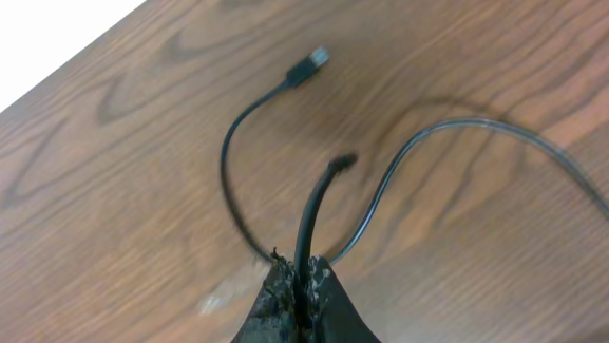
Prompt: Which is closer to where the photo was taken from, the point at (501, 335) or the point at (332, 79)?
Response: the point at (501, 335)

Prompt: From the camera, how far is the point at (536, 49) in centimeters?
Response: approx. 25.9 cm

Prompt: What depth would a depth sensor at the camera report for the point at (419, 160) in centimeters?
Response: approx. 26.2 cm

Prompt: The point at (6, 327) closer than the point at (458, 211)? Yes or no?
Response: no

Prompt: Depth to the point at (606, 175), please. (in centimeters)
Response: approx. 23.3 cm

